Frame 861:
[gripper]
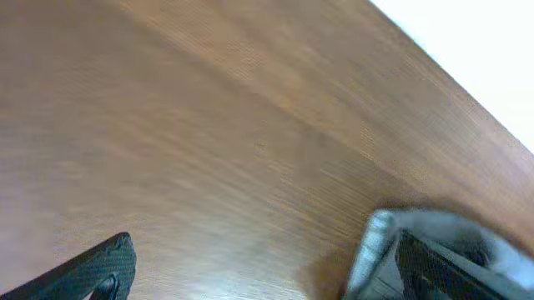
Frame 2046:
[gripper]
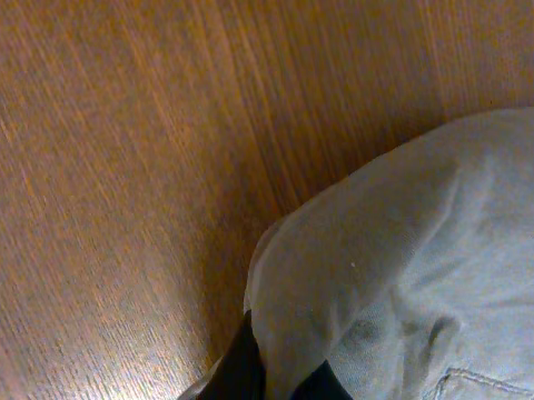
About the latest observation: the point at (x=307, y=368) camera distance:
2.5 in.
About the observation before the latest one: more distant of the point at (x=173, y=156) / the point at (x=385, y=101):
The point at (x=385, y=101).
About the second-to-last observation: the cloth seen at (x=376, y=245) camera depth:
12.2 in.
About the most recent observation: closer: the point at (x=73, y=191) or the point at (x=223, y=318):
The point at (x=73, y=191).
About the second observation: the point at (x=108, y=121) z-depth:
5.8 in.
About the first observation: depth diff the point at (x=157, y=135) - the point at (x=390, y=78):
-3.4 in.
